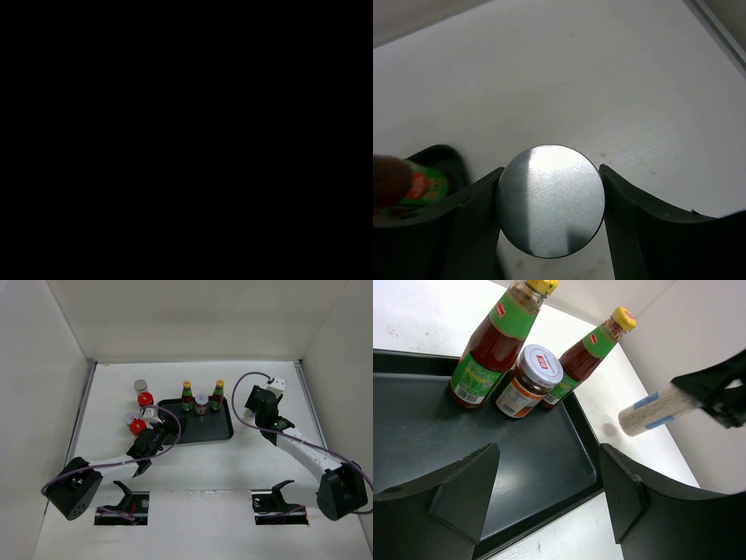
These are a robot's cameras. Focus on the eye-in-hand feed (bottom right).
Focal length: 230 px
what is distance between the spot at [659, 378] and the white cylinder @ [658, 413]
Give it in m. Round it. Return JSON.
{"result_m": 0.44}

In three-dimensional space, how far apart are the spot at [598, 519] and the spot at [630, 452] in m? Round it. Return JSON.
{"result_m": 0.19}

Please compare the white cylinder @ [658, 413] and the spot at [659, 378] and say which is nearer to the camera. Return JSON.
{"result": "white cylinder @ [658, 413]"}

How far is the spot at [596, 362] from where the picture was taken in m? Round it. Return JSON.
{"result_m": 0.32}

